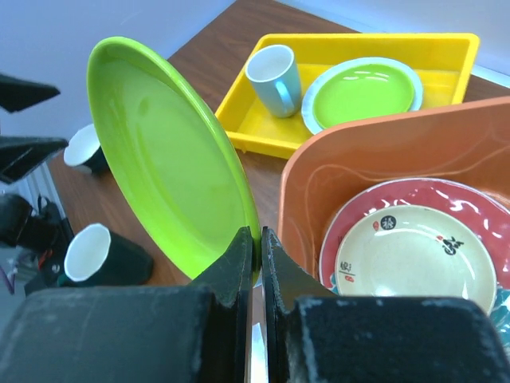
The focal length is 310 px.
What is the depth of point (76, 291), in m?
0.034
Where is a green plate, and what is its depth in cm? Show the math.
Location: (367, 91)
Endpoints: (314, 102), (411, 82)
Apparent size = sqrt((411 - 314)**2 + (102 - 82)**2) = 99 px
Real size ~ 14.7 cm
Depth = focal length * real size / apparent size = 310 * 14.7 / 99 = 46.0 cm
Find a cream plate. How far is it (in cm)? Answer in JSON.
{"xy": [409, 250], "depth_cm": 34.5}
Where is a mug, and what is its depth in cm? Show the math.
Location: (272, 68)
Endpoints: (266, 47), (282, 116)
Apparent size = sqrt((282 - 266)**2 + (116 - 47)**2) = 71 px
Real size ~ 11.6 cm
Depth = focal length * real size / apparent size = 310 * 11.6 / 71 = 50.6 cm
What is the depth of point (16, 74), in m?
0.682
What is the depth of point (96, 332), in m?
0.031
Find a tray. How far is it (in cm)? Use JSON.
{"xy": [441, 57], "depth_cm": 48.0}
